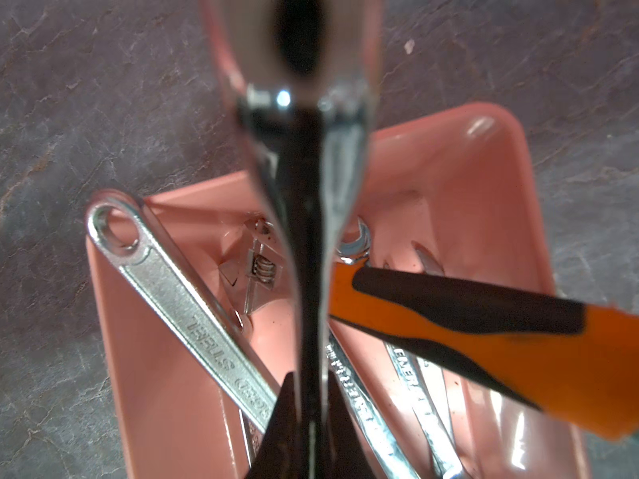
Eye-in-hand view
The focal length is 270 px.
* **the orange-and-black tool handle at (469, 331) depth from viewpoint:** 77 mm
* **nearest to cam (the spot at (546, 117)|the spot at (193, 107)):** The spot at (546, 117)
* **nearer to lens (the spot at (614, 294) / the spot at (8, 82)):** The spot at (614, 294)
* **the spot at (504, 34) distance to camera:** 150 mm
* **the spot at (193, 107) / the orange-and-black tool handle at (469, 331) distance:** 203 mm
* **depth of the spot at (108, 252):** 97 mm
